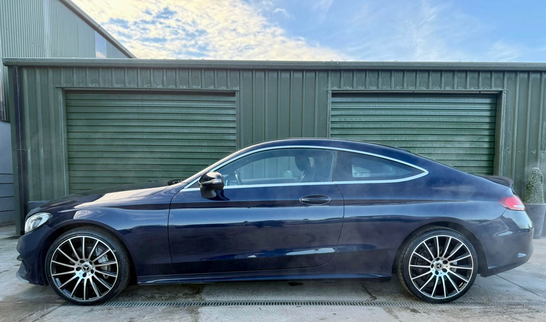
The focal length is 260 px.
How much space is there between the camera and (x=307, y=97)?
5.40 meters

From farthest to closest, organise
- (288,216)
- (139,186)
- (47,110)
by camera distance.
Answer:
1. (47,110)
2. (139,186)
3. (288,216)

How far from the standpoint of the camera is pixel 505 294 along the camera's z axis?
2738mm

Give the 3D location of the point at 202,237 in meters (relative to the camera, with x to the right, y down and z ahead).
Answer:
(-0.67, 0.72, 2.44)

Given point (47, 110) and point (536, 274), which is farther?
point (47, 110)

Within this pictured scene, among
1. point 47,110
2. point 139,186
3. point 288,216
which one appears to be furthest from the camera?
point 47,110

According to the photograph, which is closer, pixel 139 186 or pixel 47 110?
pixel 139 186

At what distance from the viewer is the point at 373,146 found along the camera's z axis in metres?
2.71

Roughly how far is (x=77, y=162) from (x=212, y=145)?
2.89 metres

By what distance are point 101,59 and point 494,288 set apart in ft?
23.7

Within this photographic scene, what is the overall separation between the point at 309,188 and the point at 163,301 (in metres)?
1.83

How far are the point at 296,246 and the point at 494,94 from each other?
5.82 metres

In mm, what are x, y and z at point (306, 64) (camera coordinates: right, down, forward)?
(671, -1956, 5273)

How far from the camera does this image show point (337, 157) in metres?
2.63

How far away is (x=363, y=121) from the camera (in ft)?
18.3

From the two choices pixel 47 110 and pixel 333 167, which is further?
pixel 47 110

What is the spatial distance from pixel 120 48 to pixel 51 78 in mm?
9074

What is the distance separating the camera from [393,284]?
3.01m

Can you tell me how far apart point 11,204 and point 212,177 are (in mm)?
7346

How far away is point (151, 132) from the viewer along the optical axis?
18.2 ft

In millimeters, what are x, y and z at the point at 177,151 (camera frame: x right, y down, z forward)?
(-2044, -203, 5543)

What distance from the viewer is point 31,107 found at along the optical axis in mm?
5320

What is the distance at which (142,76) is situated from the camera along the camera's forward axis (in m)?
5.32
